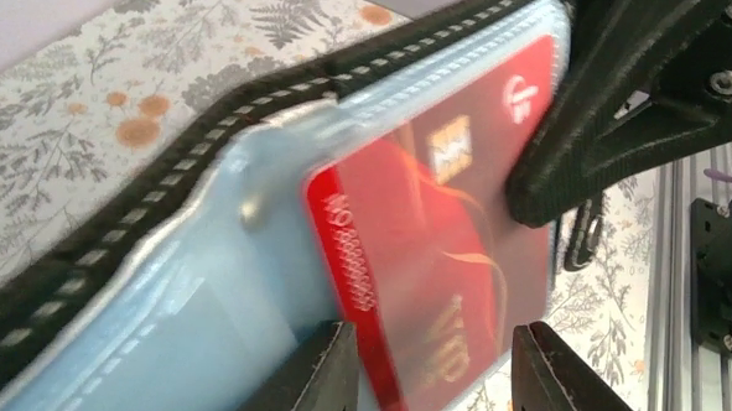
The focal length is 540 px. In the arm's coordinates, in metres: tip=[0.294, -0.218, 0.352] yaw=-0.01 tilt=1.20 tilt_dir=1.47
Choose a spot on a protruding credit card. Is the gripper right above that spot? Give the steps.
Protruding credit card: at (431, 233)
Where the gripper would land: (421, 377)
Error right in the image ≈ -0.004 m
Error up in the image ≈ 0.013 m
Image right, in the arm's axes = (cos(yaw), sin(yaw)) = (cos(-0.01), sin(-0.01)) = (1.000, -0.010)
Image up, in the arm's axes = (-sin(yaw), cos(yaw)) = (0.010, 1.000)
Move = error right × image right + error up × image up = -0.004 × (1.000, -0.010) + 0.013 × (0.010, 1.000) = (-0.004, 0.013) m
New position = tip + move = (0.294, -0.218) + (-0.004, 0.013) = (0.290, -0.205) m
Length of the move = √((-0.004)² + 0.013²) = 0.014 m
Lined up (within 0.02 m)? 0.014 < 0.02, so yes
